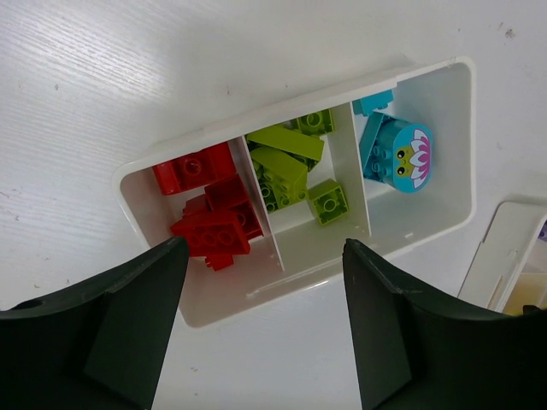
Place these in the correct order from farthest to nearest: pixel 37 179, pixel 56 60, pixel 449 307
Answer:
pixel 37 179
pixel 56 60
pixel 449 307

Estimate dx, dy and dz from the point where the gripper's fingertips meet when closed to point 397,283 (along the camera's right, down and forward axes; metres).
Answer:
(0.040, 0.004, -0.058)

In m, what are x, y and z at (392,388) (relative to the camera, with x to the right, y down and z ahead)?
(0.029, 0.043, 0.080)

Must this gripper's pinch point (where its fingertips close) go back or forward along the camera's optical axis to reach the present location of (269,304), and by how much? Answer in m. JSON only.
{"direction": "forward", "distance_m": 0.118}

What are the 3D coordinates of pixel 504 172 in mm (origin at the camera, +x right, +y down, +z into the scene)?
(282, -44, 406)

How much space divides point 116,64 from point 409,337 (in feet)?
0.921

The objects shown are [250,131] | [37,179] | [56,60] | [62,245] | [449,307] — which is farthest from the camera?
[62,245]

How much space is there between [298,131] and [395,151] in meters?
0.086

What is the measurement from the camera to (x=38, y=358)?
61 mm

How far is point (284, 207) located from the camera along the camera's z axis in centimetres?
31.3

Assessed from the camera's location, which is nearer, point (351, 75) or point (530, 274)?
point (351, 75)

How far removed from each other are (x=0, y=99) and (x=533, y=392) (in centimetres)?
33.2

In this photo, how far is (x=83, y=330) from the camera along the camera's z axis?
74mm

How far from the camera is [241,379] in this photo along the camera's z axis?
416 millimetres

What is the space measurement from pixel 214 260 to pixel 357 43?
23.7 centimetres

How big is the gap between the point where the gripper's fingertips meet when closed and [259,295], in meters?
0.135

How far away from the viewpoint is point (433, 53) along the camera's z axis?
1.069 ft

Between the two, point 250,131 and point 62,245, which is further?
point 62,245

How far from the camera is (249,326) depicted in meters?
0.389

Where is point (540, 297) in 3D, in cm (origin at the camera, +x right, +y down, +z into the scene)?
(34.5, 11.6, 42.8)

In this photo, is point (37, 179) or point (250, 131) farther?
point (37, 179)

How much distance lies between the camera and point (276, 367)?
1.389 ft

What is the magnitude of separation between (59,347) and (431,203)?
1.058 ft

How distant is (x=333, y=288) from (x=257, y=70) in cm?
25.7

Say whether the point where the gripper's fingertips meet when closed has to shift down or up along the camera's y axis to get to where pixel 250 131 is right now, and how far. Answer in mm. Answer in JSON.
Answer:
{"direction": "up", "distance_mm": 66}

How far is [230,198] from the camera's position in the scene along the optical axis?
10.83 inches

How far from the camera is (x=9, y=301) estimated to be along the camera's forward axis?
1.002 feet
